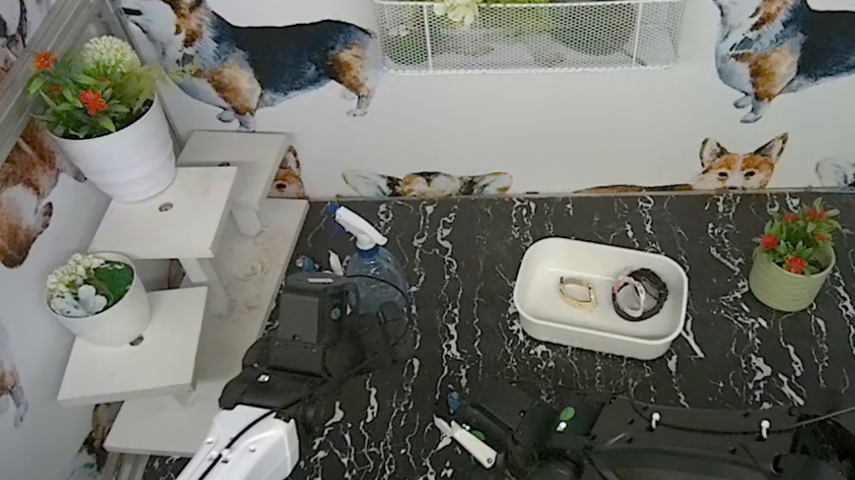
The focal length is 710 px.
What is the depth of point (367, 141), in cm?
118.0
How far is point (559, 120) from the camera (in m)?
1.151
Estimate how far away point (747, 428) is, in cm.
53.8
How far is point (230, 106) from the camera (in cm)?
112.8
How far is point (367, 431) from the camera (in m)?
0.966
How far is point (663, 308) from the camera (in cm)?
107.7
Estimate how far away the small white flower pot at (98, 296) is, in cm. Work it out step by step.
Edge pixels: (98, 250), (98, 343)
Real span ≈ 10.9 cm
Span in pixels = 343 - 250 = 93 px
Distance from the camera = focal length * real span / span in pixels = 710 * 10.9 / 93 = 83.2 cm
